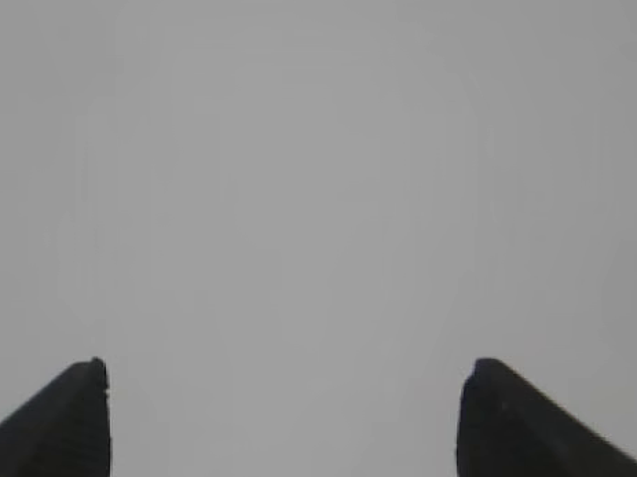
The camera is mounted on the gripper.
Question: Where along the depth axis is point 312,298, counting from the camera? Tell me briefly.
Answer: In this image, the depth of point 312,298 is roughly 458 mm.

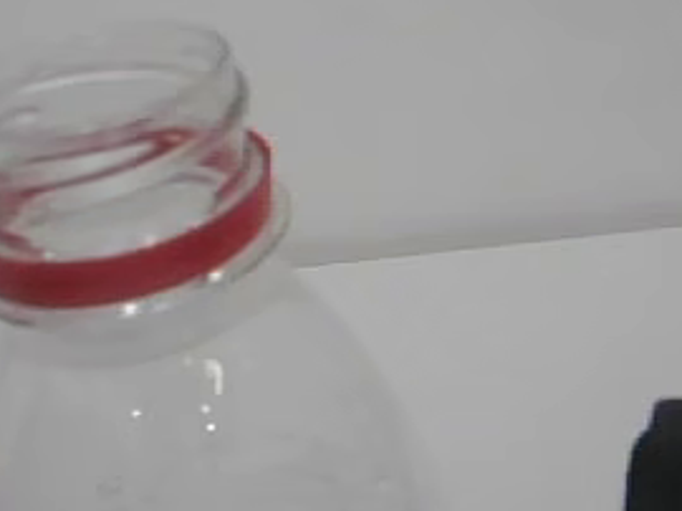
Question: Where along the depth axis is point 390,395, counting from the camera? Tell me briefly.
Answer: In this image, the depth of point 390,395 is roughly 424 mm.

